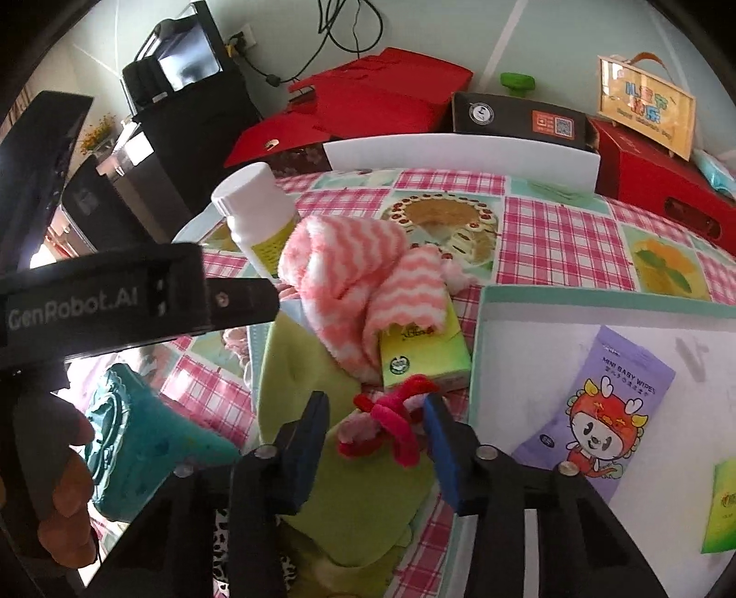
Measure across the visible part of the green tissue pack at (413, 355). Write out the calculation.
Real span ≈ 4.6 cm
Endpoints: (381, 366), (464, 339)
Span in the image = √((464 − 381)² + (366 − 339)²) = 87 px
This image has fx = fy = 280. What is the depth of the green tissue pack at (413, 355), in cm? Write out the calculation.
Distance from the camera = focal length × real span ÷ span in the image = 280 × 4.6 ÷ 87 = 14.8 cm
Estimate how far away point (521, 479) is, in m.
0.06
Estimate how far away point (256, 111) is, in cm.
55.7
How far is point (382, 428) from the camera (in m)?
0.12
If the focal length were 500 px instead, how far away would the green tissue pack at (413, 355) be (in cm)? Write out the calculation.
Distance from the camera = focal length × real span ÷ span in the image = 500 × 4.6 ÷ 87 = 26.4 cm
